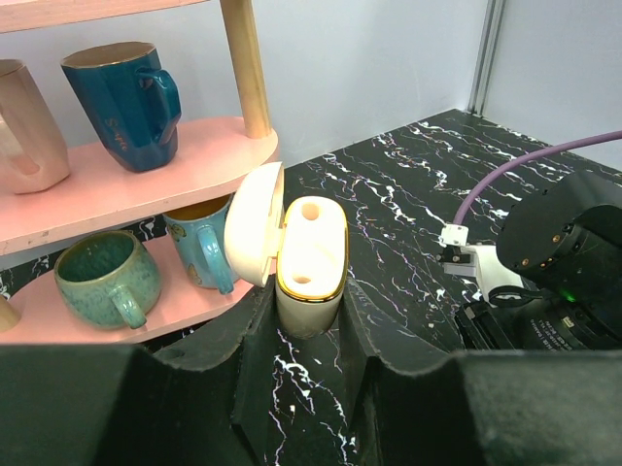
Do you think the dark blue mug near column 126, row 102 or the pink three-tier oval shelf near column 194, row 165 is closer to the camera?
The dark blue mug.
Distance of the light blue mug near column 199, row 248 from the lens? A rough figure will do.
0.43 m.
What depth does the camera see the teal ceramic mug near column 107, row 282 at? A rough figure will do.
0.40 m.
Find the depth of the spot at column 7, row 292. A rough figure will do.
0.56 m.
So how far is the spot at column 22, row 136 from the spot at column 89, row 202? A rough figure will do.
0.08 m.
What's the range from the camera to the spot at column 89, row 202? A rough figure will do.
0.36 m.
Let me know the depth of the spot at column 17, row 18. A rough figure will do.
0.25 m.
